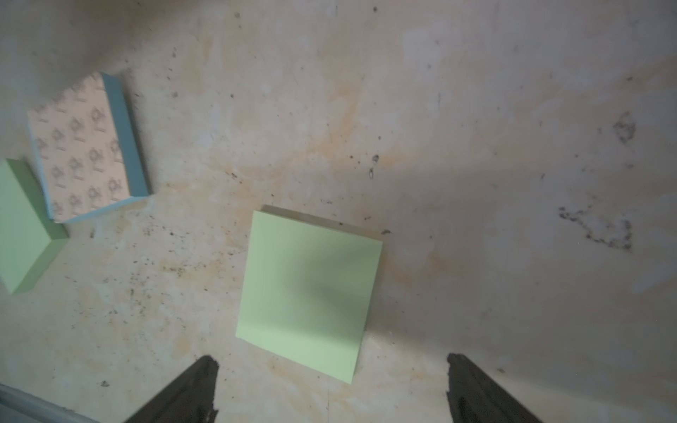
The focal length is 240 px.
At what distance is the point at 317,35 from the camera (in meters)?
0.13

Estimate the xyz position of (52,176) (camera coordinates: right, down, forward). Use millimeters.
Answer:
(-199, -30, 167)

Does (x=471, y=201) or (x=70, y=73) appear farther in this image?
(x=70, y=73)

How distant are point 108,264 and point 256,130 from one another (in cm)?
15.5

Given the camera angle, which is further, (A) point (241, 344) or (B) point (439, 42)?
(A) point (241, 344)

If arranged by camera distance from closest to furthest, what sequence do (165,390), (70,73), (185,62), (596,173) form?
(165,390) < (596,173) < (185,62) < (70,73)

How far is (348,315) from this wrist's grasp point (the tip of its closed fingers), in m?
0.04

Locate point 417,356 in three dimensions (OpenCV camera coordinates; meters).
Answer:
(0.044, 0.066, 0.125)

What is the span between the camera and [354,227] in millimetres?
128

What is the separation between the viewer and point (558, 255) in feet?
0.35

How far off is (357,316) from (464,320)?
5.4cm

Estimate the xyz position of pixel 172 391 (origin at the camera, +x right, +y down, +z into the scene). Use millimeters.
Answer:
(-49, 48, 73)

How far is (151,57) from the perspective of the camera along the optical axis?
0.509 ft

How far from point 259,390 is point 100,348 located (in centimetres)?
14.5

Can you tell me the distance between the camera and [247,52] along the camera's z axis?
0.14 meters

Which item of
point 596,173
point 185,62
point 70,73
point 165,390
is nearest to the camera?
point 165,390

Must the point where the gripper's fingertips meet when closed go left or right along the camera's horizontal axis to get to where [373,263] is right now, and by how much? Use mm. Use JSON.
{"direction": "right", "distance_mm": 20}

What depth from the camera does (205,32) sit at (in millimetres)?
143

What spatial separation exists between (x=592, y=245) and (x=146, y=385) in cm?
28.6

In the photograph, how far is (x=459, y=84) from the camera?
4.34 inches

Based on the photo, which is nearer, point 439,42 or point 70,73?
point 439,42

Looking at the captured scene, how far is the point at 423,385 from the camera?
4.93 inches

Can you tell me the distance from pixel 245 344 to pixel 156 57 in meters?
0.18

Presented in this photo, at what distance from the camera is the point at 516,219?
0.11 metres

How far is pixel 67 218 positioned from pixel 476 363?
0.27 m

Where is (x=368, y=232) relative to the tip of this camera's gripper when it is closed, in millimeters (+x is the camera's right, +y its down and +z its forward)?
(18, -45, 32)

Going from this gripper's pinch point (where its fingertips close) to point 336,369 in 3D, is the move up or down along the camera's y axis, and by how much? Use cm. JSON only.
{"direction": "down", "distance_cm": 2.7}
